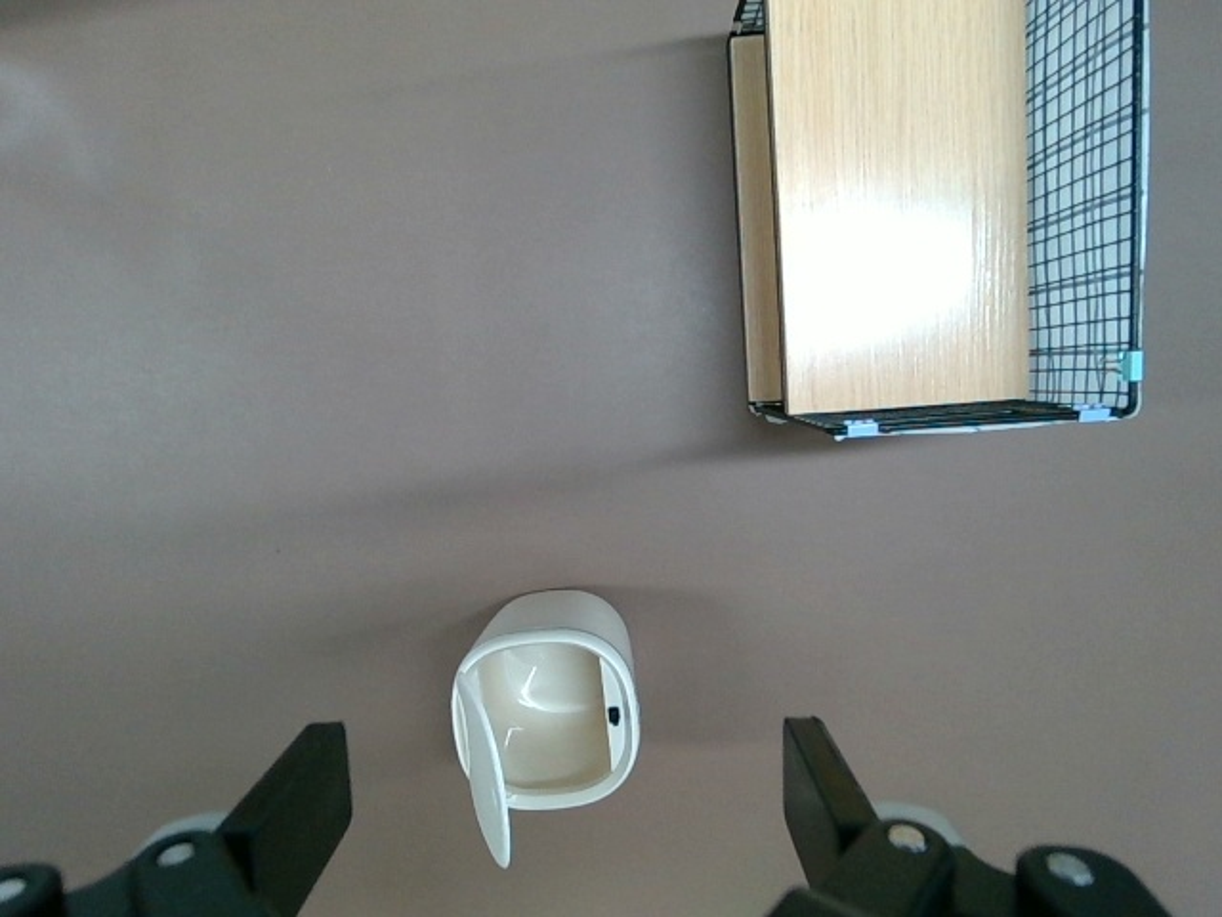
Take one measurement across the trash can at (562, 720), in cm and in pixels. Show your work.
True span ≈ 13.5 cm
Endpoints: (457, 742), (639, 705)
Apparent span = √((639 − 457)² + (742 − 705)²) = 186 px
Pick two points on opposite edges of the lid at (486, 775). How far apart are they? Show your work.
True span ≈ 11.5 cm
Endpoints: (474, 682), (498, 862)
Apparent span = √((498 − 474)² + (862 − 682)²) = 182 px
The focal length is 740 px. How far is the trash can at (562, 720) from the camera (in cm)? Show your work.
Depth = focal length × true span ÷ apparent span = 740 × 13.5 ÷ 186 = 53.7 cm
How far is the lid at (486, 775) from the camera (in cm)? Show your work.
Depth = focal length × true span ÷ apparent span = 740 × 11.5 ÷ 182 = 46.8 cm
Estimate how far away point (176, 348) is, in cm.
63.0
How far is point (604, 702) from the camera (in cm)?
53.7
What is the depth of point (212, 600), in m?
0.66
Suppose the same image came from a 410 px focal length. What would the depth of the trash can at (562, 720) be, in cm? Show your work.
Depth = focal length × true span ÷ apparent span = 410 × 13.5 ÷ 186 = 29.8 cm
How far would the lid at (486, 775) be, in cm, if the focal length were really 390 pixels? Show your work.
Depth = focal length × true span ÷ apparent span = 390 × 11.5 ÷ 182 = 24.6 cm
